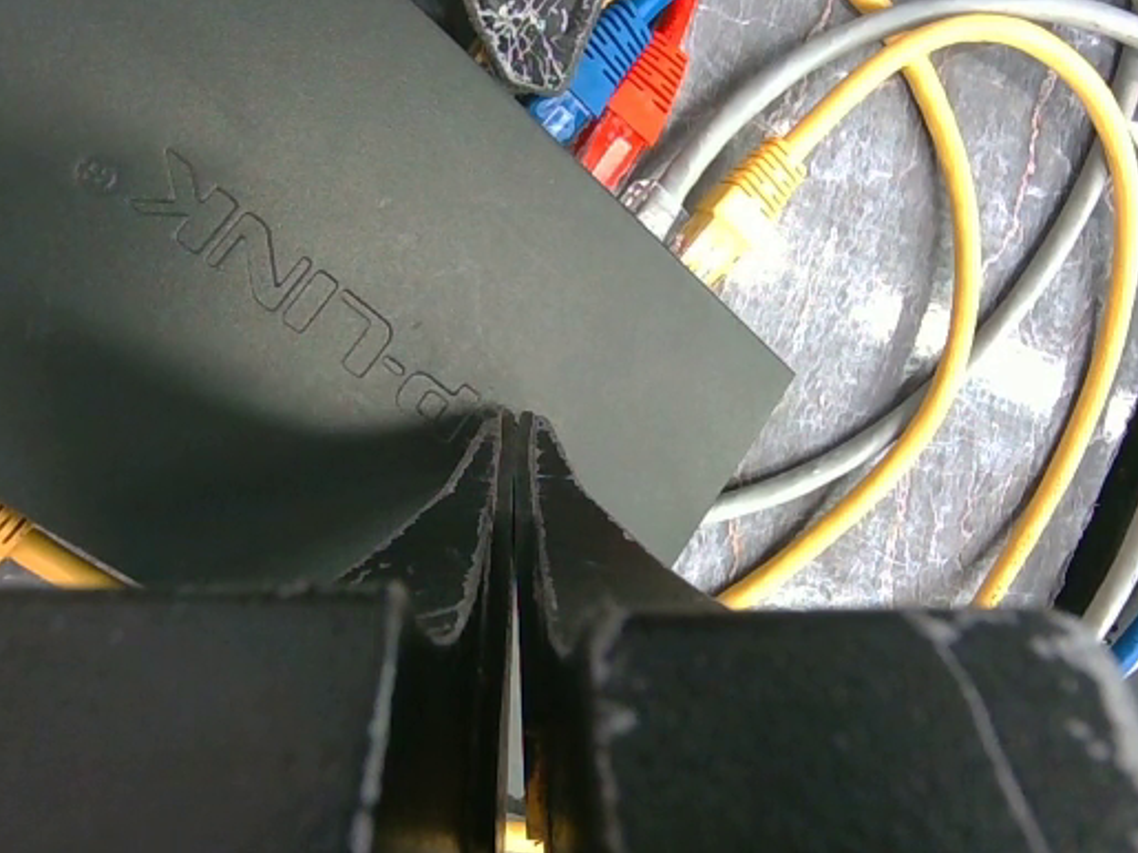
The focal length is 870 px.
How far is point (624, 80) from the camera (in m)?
0.165
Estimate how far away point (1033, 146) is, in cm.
21.7
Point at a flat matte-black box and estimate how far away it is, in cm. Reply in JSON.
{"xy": [204, 151], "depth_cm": 12.9}
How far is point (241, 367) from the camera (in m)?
0.134
